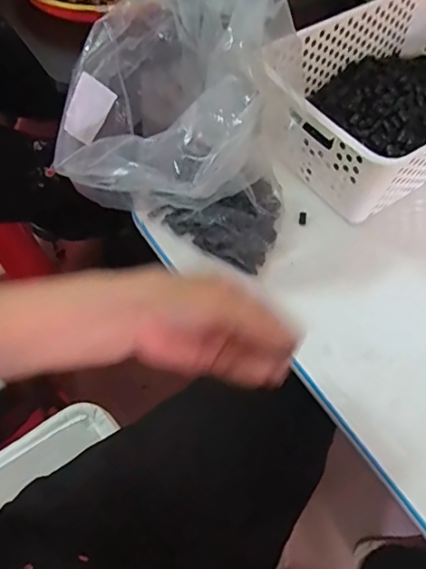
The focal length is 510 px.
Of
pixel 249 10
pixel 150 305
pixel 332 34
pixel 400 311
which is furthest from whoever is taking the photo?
pixel 332 34

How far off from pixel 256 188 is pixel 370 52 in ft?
0.978

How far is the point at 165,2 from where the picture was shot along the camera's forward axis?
534 millimetres

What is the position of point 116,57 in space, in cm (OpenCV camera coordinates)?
(-10.1, -23.7, 53.3)

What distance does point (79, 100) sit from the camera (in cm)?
50.4

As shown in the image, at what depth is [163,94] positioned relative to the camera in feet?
1.960

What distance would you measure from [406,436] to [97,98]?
0.439 meters

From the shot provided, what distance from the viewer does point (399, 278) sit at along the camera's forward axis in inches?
21.66

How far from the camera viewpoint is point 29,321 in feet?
1.106

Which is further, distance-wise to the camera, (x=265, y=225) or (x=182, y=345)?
(x=265, y=225)

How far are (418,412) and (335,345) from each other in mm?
93

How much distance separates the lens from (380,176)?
20.06 inches

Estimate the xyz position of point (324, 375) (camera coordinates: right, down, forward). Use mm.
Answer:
(104, 84, 481)

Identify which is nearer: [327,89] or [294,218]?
[294,218]

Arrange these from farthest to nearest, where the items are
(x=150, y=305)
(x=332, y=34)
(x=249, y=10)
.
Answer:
(x=332, y=34), (x=249, y=10), (x=150, y=305)

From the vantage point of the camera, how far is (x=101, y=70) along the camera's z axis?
53.0 centimetres

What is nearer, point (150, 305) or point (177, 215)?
point (150, 305)

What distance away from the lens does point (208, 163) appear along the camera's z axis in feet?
1.502

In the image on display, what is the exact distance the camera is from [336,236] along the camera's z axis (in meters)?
0.574

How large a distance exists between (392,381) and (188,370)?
21.9 cm

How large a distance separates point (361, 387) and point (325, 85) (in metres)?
0.399

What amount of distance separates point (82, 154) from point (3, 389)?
0.388m

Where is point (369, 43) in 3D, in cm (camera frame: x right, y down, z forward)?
(20.6, -31.8, 67.8)
